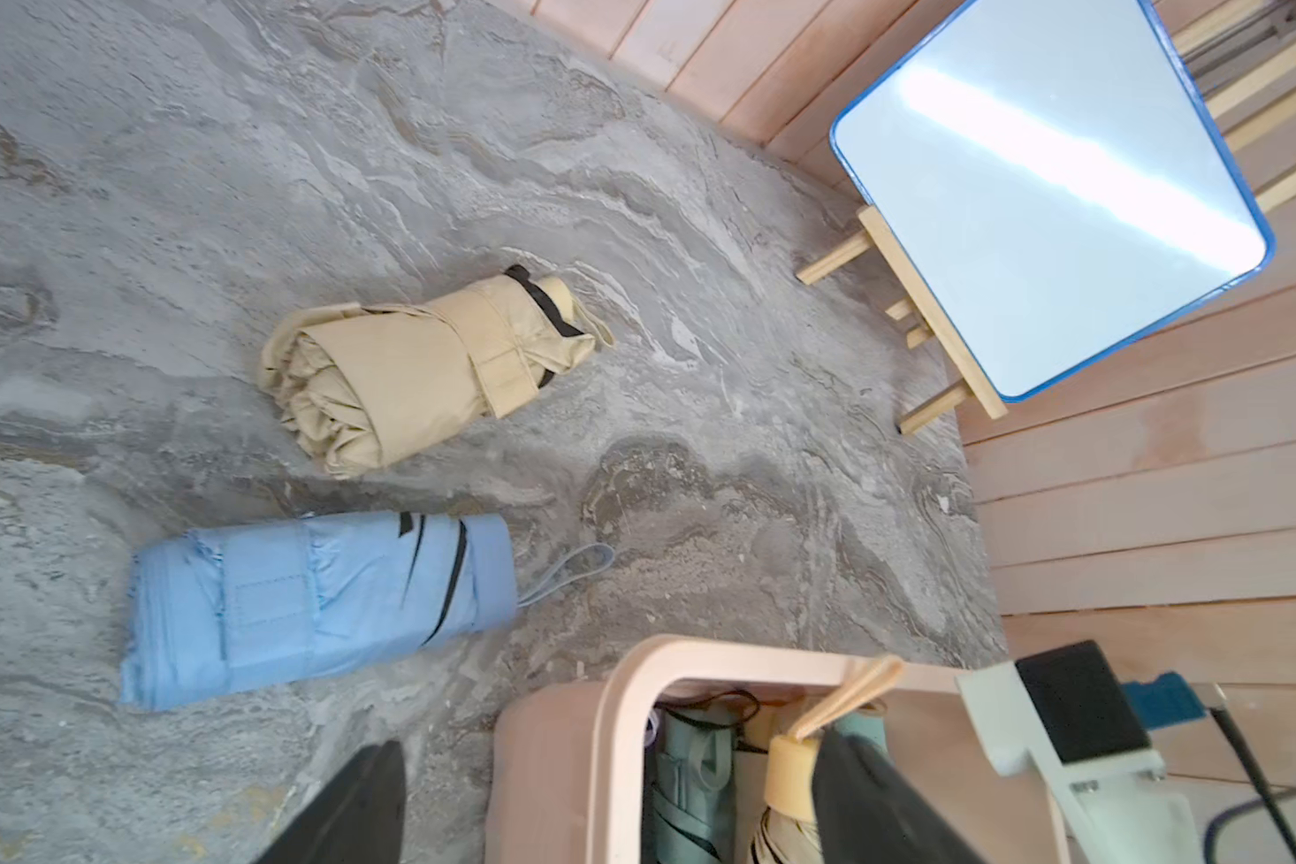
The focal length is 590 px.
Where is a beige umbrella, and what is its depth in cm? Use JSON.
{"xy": [376, 377], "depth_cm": 25.6}
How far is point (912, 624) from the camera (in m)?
0.52
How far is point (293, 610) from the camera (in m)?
0.23
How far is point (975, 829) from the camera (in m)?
0.33
